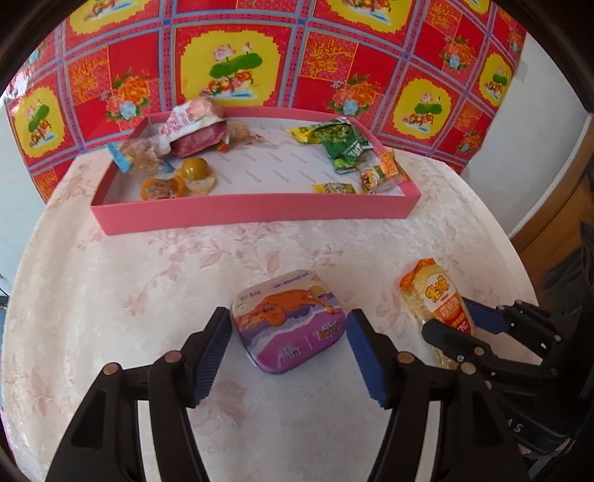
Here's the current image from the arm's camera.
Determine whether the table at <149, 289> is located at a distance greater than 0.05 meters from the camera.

Yes.

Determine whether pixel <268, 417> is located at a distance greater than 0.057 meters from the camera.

Yes.

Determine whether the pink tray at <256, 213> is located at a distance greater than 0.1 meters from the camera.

Yes.

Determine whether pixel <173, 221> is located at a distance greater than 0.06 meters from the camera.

Yes.

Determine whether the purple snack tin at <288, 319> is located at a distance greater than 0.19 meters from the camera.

No.

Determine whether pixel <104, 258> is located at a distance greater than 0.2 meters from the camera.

No.

